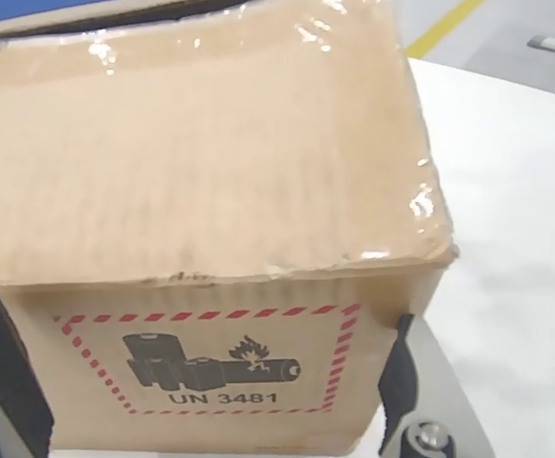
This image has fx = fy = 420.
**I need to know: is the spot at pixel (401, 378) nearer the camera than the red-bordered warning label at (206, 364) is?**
yes

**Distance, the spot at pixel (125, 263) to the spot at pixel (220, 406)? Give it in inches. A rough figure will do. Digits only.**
4

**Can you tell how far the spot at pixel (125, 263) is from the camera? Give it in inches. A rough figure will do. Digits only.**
4

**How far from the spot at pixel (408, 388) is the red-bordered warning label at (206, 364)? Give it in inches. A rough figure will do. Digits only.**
3

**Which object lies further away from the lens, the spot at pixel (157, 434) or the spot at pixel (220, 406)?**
spot at pixel (157, 434)

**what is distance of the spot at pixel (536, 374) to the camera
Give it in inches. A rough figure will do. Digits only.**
10

